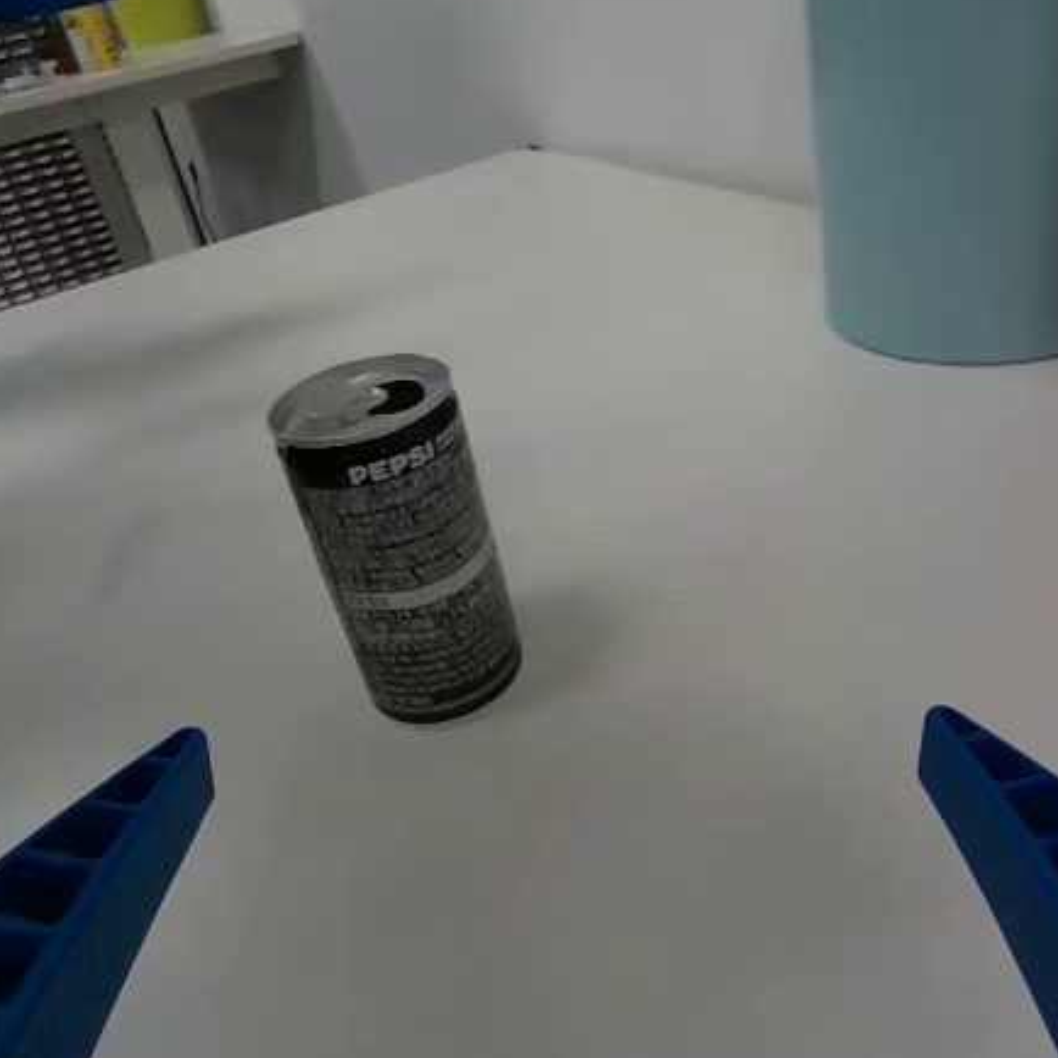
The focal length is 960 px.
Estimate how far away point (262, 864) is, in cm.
26.1
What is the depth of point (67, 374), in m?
0.646
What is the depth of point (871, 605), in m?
0.311
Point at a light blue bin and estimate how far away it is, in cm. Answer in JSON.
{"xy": [983, 69], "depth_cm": 37.4}
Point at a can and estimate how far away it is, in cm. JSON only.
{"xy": [398, 542], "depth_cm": 25.9}
